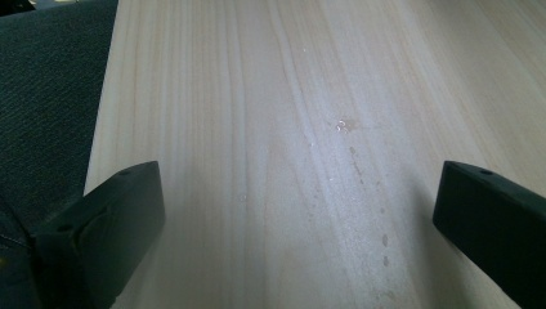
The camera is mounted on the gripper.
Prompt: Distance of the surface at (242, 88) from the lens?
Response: approximately 4.9 inches

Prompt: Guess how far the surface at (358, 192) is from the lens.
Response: approximately 4.0 inches

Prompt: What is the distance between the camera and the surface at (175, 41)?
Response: approximately 5.4 inches

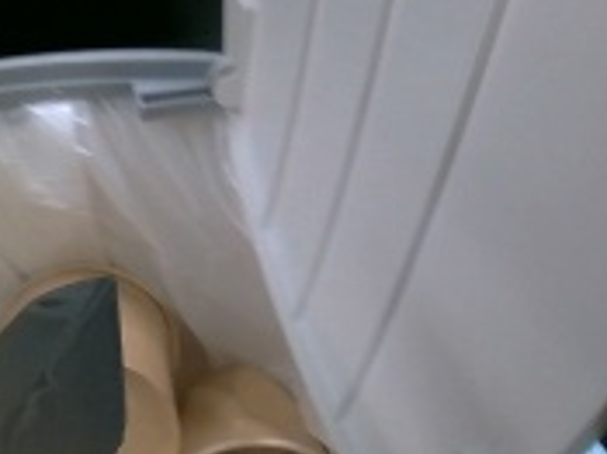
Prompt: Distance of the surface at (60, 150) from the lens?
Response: approximately 9.4 inches

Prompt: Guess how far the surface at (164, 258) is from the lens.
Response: approximately 10.4 inches

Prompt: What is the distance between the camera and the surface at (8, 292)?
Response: approximately 10.6 inches

